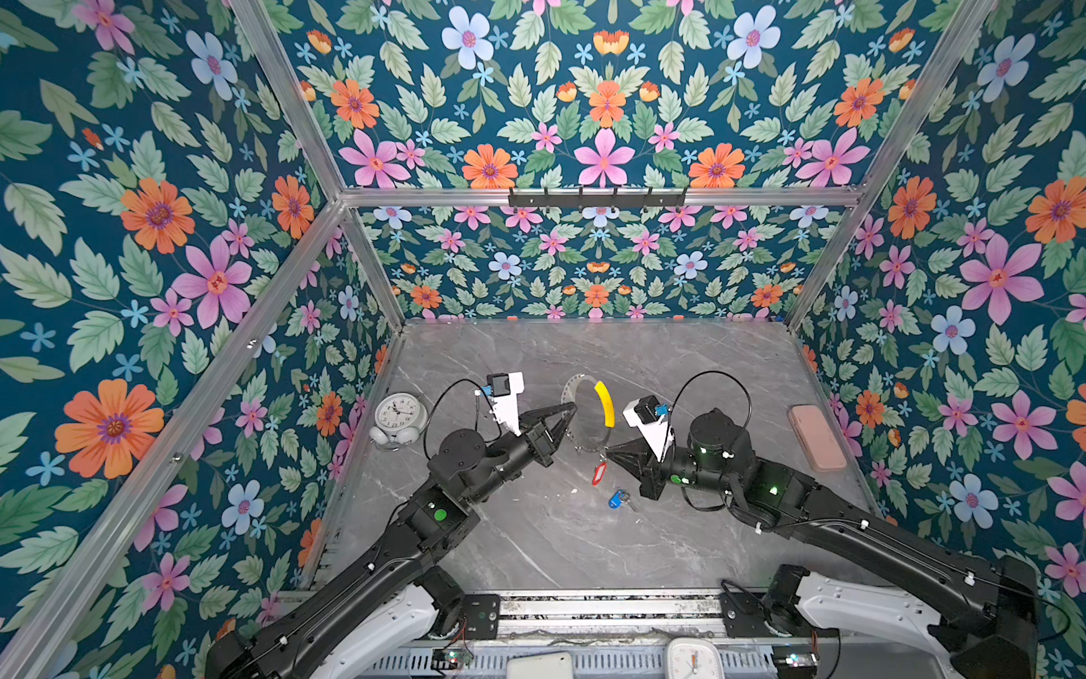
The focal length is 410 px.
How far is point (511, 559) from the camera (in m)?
0.826
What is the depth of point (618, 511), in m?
0.884
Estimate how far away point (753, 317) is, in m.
1.268
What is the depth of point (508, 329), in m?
1.218
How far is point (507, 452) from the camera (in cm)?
58.9
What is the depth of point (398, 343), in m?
1.218
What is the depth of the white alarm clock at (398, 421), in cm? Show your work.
Edge pixels: (389, 448), (406, 394)
Actual size: about 13.4 cm
Size in the image = sqrt((406 - 389)^2 + (448 - 394)^2) = 57 px
Depth = focal length * actual size / size in the image = 410 * 13.4 / 57 = 96.4 cm
